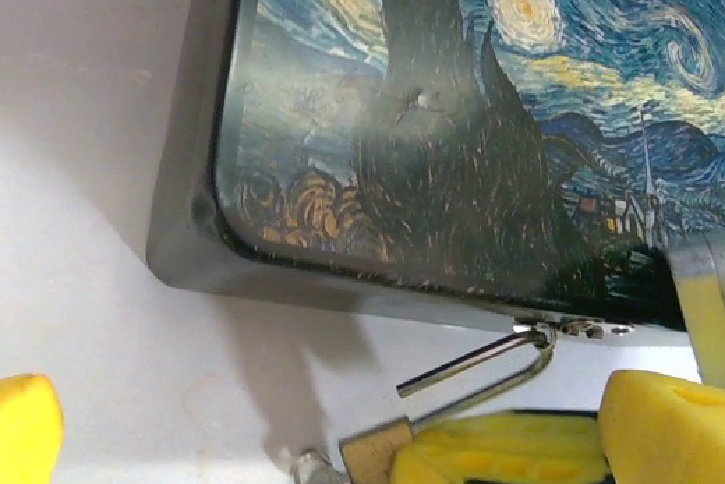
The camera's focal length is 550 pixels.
Across and up/down, how far is the small silvery key from where the TCP is pointing? Report lengths in centimeters. Count left and up as positive.
0.2, -10.4
Horizontal and vertical move so the jaws point at the starry night sky? Report lengths in centimeters. Count left and up as positive.
-6.0, 5.2
How far sideways must you move the gripper to be aligned with the tiny brass-gold padlock? Report lengths in centimeters. Positive means left.
-1.5
If I want the jaws centered on the tiny brass-gold padlock vertically in the wrist view, how far up or down do I go? Report lengths in centimeters. Positive means up.
-7.9
Approach-axis distance from fingertips to the small silvery key, please. Report lengths in centimeters.
6.2
How far in front of the tool tip does the tiny brass-gold padlock sit along the approach axis, ignoring sideways offset? Report lengths in centimeters.
4.8
Report the distance the starry night sky lies ahead of the fingertips along the gripper's heading. Report lengths in centimeters.
10.8
